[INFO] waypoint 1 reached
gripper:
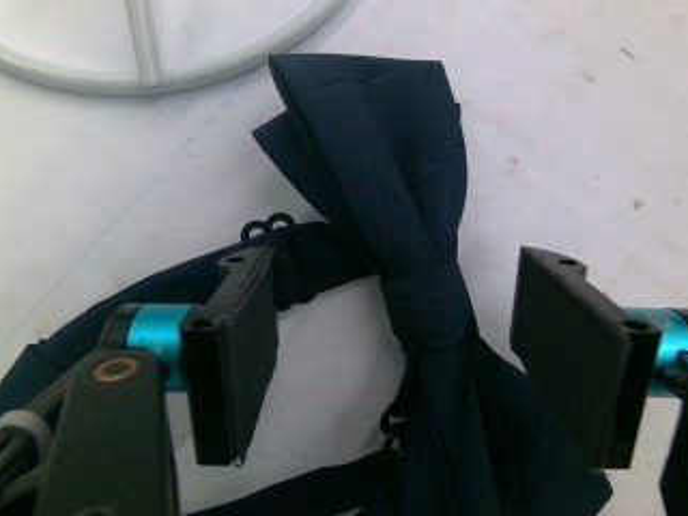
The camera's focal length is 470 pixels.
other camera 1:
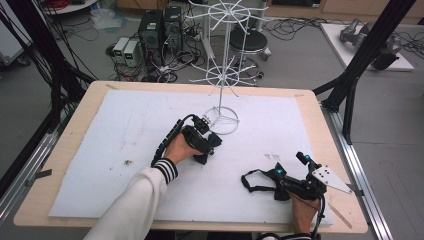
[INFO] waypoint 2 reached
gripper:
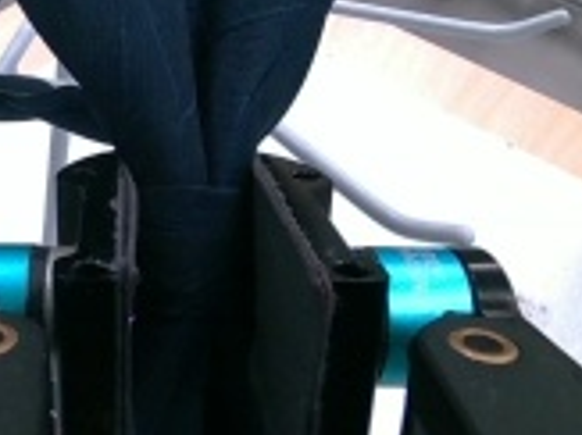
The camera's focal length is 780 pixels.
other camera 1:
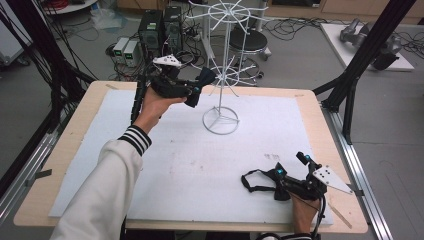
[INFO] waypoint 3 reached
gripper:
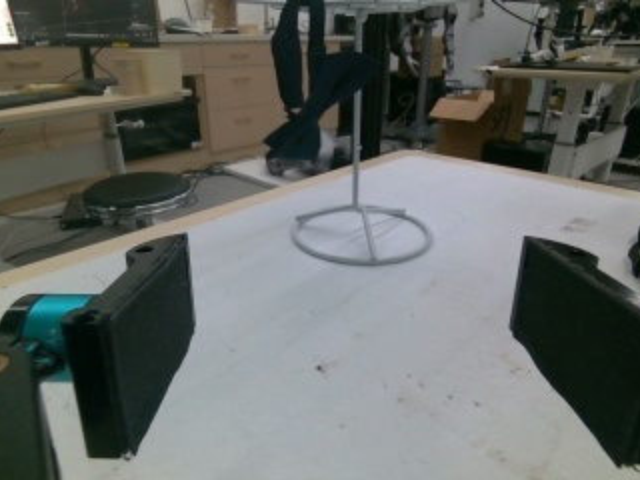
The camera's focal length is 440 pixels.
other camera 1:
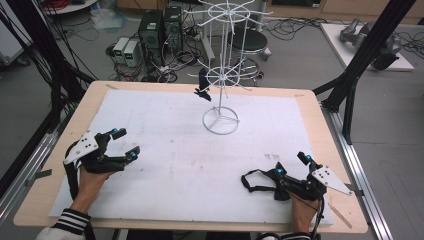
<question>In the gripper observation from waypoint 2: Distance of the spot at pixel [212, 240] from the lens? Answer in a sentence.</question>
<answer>The camera is 8.6 cm from the spot at pixel [212, 240].</answer>
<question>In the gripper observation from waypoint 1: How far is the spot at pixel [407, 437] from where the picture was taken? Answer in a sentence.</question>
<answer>It's roughly 8.7 cm from the lens.</answer>
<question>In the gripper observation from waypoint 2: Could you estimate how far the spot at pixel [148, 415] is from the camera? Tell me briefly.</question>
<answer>8.6 cm or so.</answer>
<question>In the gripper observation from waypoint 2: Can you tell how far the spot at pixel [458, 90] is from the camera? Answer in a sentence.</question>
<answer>The depth is 58.8 cm.</answer>
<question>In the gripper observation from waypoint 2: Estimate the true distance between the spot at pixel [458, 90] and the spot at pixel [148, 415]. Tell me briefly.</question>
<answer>~53.1 cm</answer>
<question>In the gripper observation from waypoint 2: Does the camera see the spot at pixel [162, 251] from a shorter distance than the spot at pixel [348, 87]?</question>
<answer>yes</answer>
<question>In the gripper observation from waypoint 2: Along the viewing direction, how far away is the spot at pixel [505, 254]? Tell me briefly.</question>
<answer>About 45.3 cm from the camera.</answer>
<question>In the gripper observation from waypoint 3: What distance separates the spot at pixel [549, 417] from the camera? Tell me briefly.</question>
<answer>Somewhere near 22.7 cm.</answer>
